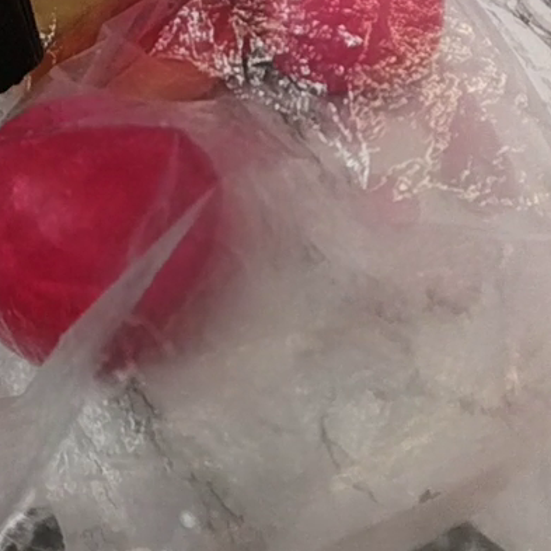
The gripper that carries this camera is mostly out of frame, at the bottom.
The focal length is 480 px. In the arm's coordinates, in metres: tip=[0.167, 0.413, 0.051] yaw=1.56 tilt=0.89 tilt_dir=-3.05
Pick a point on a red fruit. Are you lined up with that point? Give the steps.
Red fruit: pixel (63, 198)
Where the gripper would land, going straight down: (251, 519)
Gap right in the picture ≈ -0.038 m
Gap up in the picture ≈ 0.071 m
Picture right, in the arm's axes = (cos(yaw), sin(yaw)) = (cos(1.56), sin(1.56)) = (0.011, 1.000)
Picture up, in the arm's axes = (-sin(yaw), cos(yaw)) = (-1.000, 0.011)
Move = gap right · picture right + gap up · picture up = -0.038 · (0.011, 1.000) + 0.071 · (-1.000, 0.011) = (-0.071, -0.037) m
Target = tip + move = (0.167, 0.413) + (-0.071, -0.037) = (0.096, 0.376) m
Distance to move = √((-0.071)² + (-0.037)²) = 0.080 m
Lined up (within 0.02 m)? 0.080 ≥ 0.02, so no
